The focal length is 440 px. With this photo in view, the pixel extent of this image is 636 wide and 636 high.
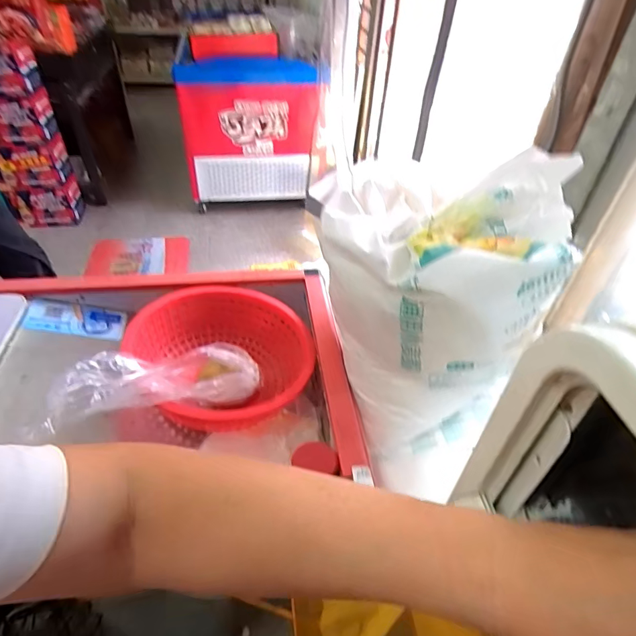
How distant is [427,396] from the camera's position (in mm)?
688

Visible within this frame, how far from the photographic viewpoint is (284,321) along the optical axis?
89.6 cm

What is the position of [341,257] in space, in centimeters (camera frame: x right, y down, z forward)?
(2.9, -7.7, 55.3)

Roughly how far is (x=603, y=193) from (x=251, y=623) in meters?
1.290

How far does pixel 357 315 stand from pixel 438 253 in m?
0.166

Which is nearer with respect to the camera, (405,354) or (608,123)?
(405,354)

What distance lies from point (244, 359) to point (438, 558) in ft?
1.873

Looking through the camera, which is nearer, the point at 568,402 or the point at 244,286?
the point at 568,402

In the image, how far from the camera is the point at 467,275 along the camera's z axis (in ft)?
1.530

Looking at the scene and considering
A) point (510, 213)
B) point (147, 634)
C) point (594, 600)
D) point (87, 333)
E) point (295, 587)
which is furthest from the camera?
point (147, 634)

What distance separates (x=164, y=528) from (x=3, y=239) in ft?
4.773

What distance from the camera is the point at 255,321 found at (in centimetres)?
91.9

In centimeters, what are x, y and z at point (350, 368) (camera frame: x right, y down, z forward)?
(5.4, 8.3, 71.6)

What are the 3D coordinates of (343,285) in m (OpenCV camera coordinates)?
(0.034, -0.044, 0.593)

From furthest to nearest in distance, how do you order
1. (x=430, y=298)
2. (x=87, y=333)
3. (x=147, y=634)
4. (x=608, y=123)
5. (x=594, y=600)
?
(x=147, y=634) → (x=87, y=333) → (x=608, y=123) → (x=430, y=298) → (x=594, y=600)

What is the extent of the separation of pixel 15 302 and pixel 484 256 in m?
0.848

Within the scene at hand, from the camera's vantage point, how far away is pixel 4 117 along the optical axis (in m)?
2.137

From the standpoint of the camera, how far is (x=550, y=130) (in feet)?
2.477

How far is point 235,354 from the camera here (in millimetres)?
726

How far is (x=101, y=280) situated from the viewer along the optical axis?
88.0cm

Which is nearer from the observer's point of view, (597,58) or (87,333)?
(597,58)

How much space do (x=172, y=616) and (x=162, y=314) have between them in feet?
2.781

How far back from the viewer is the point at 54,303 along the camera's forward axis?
0.879m
